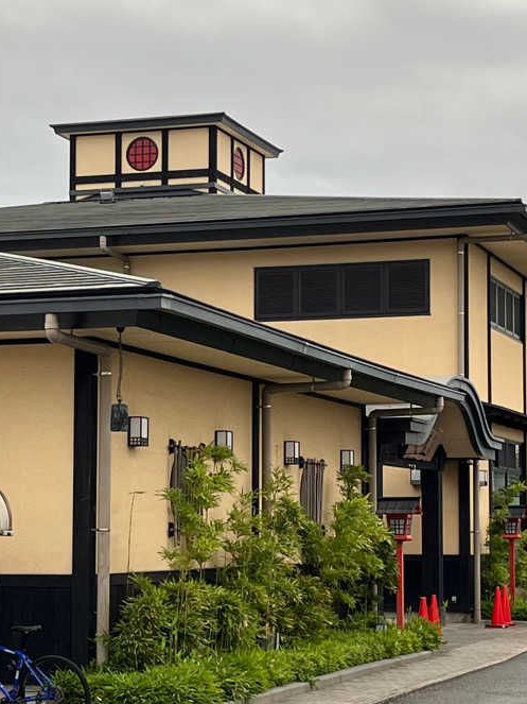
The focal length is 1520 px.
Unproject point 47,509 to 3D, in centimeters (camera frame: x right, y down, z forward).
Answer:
(-215, 156, 1509)

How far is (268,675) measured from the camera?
52.5 ft

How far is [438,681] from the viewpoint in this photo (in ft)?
59.6

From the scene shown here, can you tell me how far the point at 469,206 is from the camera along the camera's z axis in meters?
28.1

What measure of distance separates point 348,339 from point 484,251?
326cm

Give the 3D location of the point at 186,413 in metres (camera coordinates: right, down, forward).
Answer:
(-0.89, 0.70, 17.43)

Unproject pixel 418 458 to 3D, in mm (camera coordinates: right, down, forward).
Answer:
(2407, 1649, 23637)

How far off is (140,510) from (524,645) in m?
9.58

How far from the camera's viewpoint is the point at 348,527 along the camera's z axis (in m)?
20.0

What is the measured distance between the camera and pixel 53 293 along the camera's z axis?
553 inches

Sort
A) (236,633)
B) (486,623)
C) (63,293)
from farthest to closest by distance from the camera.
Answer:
(486,623)
(236,633)
(63,293)

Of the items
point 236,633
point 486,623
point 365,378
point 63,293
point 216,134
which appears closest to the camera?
point 63,293

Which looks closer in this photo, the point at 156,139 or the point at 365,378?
the point at 365,378

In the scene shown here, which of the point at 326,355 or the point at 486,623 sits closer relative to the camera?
the point at 326,355

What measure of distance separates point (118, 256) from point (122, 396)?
1619 centimetres

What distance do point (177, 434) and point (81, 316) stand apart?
3.31m

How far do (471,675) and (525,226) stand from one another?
11932mm

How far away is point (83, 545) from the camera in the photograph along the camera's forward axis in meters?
14.9

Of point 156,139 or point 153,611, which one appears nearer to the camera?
point 153,611

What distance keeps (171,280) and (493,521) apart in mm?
8222

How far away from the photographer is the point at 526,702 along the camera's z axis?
1649cm

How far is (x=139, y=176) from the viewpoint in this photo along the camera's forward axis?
43.3m

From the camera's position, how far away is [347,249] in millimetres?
30117
